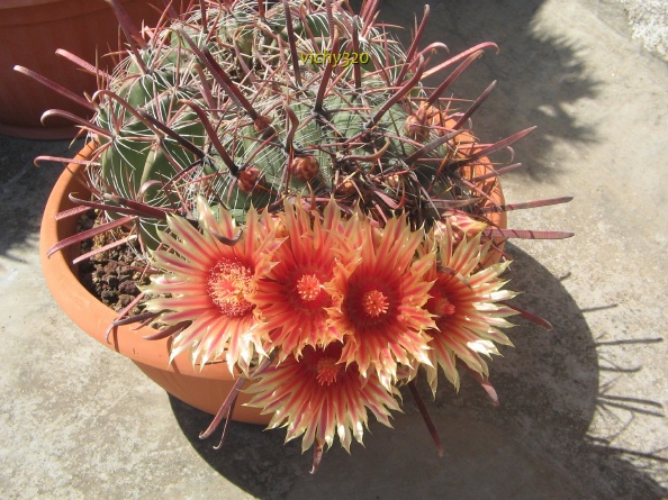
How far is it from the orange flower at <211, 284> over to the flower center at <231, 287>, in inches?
0.4 inches
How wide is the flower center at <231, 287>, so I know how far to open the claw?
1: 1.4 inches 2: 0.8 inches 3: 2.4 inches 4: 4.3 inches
2
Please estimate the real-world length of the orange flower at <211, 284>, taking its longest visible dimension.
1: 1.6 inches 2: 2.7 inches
2
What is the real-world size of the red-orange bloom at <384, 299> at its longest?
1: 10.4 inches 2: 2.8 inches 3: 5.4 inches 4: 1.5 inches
2
